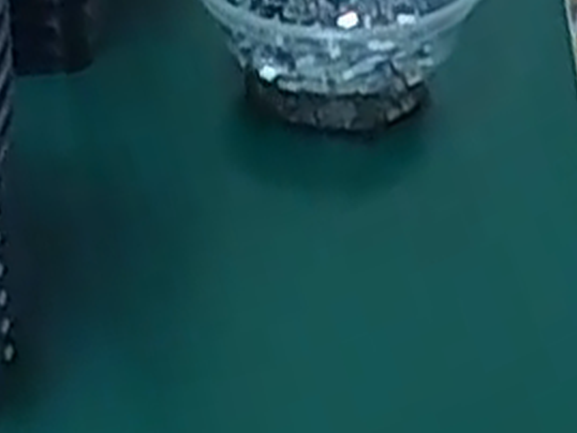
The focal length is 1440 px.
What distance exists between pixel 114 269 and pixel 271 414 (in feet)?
0.418

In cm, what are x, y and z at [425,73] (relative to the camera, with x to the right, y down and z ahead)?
(5.1, -5.3, 52.9)

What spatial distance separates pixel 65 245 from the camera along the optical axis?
516 mm

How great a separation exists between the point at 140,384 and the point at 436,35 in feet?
0.604

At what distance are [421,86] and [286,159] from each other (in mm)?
57

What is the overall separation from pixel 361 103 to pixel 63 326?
139 mm

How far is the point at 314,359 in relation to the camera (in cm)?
61.9

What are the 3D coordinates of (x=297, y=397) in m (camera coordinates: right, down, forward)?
(0.004, 0.078, 0.626)

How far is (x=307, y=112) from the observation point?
0.526m

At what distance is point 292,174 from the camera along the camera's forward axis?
1.764 feet

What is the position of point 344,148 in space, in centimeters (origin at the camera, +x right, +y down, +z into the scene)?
(2.1, -2.5, 53.7)

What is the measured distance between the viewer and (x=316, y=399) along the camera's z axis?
630 millimetres

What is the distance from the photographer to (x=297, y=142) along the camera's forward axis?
0.533 m

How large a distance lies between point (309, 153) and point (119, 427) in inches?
5.67

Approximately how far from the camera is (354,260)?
1.884 feet

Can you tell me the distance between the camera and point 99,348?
558 millimetres

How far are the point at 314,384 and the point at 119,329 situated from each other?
0.108 metres

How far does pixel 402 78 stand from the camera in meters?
0.523
